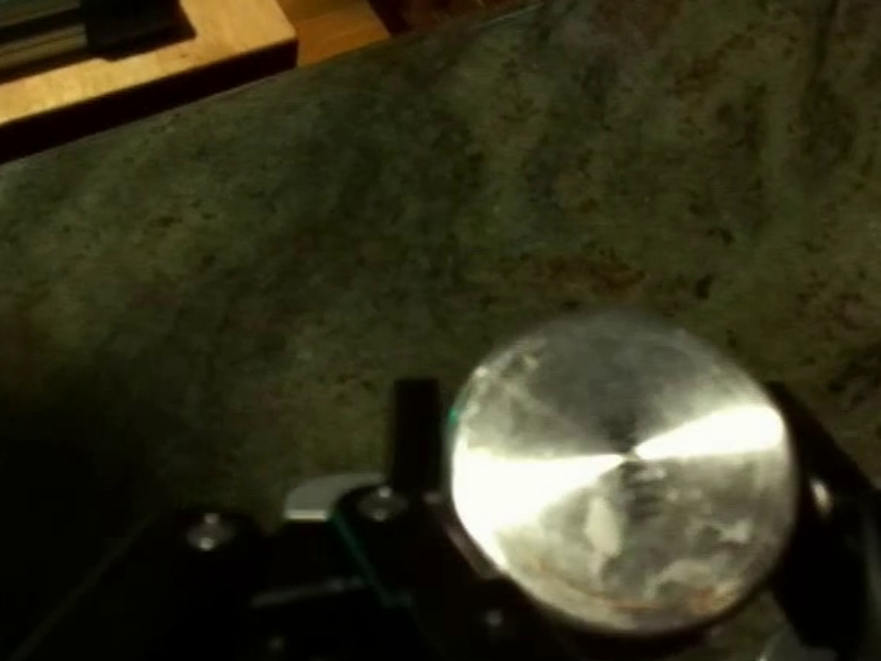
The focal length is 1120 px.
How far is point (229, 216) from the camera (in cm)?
35.7
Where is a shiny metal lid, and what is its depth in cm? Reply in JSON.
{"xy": [623, 498], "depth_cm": 13.8}
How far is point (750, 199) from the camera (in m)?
0.388
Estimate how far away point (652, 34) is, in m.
0.420
